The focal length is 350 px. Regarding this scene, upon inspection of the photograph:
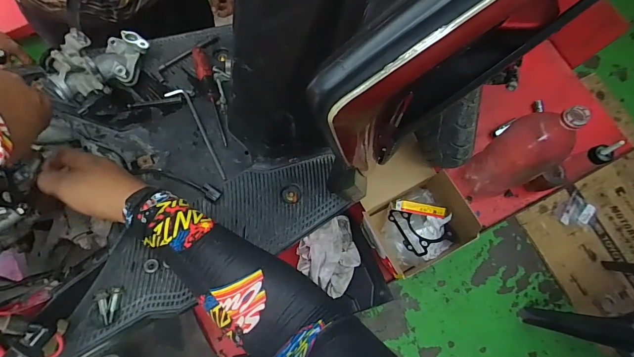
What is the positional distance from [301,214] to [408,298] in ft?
3.295

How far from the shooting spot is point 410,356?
1250 mm

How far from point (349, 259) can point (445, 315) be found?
2.944 ft

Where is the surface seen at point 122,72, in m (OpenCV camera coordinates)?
(-0.276, -0.150, 0.493)

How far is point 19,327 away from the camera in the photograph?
1.007ft

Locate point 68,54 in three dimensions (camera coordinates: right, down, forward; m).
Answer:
(-0.321, -0.161, 0.449)

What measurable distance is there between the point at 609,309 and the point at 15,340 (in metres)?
1.811

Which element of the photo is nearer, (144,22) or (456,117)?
(456,117)

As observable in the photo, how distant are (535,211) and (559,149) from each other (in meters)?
1.041

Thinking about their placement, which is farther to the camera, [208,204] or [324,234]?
[324,234]

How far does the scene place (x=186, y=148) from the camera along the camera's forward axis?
50.3 centimetres

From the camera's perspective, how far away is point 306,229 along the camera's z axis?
0.482 meters

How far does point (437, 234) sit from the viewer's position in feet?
2.105

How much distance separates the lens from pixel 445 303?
132.1 cm

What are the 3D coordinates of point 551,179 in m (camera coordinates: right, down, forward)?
(0.443, 0.001, 0.657)

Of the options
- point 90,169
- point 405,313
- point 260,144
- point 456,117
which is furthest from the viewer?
point 405,313

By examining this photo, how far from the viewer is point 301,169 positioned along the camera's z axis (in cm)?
50.9

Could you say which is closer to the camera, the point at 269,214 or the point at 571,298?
the point at 269,214

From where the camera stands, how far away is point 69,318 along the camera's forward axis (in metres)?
0.386

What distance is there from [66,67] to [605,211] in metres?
1.865

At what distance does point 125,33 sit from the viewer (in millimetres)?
496

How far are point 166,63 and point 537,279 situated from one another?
1.458 m

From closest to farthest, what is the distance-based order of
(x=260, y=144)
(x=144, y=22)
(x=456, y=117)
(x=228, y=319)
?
(x=228, y=319)
(x=456, y=117)
(x=260, y=144)
(x=144, y=22)
